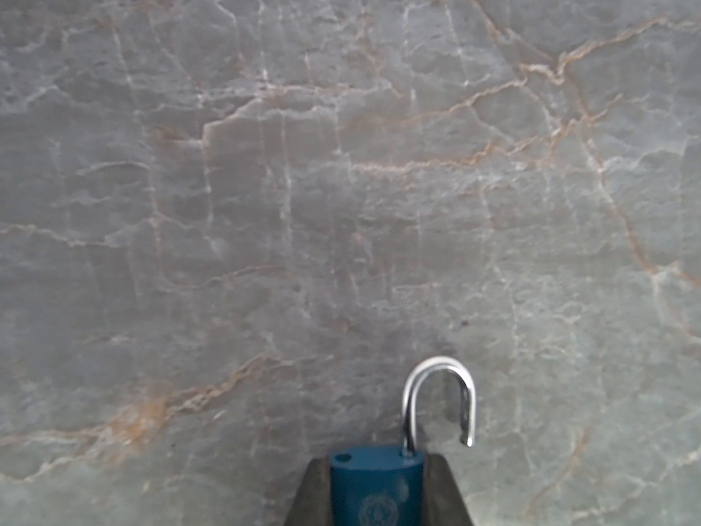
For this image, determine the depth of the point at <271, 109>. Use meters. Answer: It's 0.104 m away.
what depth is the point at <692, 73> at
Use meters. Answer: Around 0.112 m.
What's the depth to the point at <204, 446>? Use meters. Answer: Depth: 0.098 m.
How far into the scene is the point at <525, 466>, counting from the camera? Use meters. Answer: 0.102 m or so.
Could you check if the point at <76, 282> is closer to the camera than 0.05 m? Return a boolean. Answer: False
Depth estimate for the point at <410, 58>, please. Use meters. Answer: 0.107 m from the camera.
